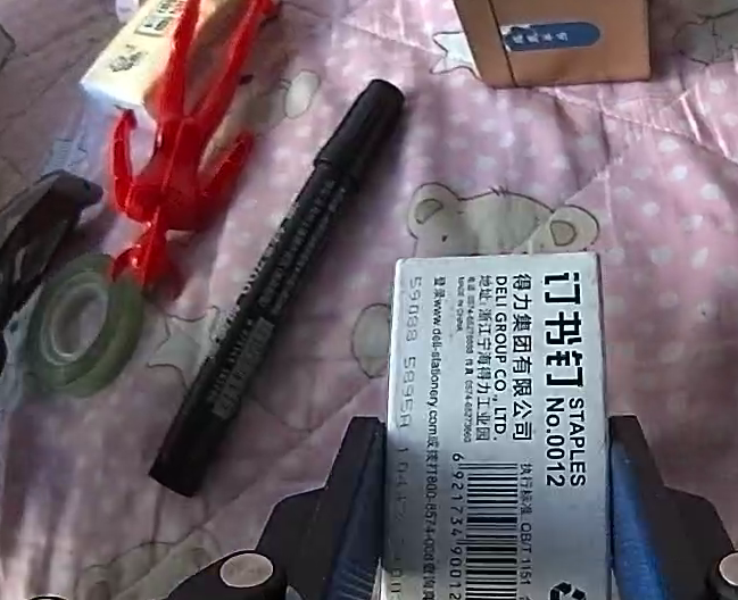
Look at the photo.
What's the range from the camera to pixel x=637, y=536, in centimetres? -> Pixel x=637, y=536 sits about 8.6 centimetres away.
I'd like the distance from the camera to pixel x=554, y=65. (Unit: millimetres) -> I'd estimate 190 millimetres.
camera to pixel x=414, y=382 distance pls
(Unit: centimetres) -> Its depth is about 11.8 centimetres.
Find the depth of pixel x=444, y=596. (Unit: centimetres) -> Pixel x=444, y=596 sits about 10.3 centimetres away.
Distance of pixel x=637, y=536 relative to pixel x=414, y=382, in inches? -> My estimate is 1.8 inches.
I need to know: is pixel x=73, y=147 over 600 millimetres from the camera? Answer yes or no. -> no
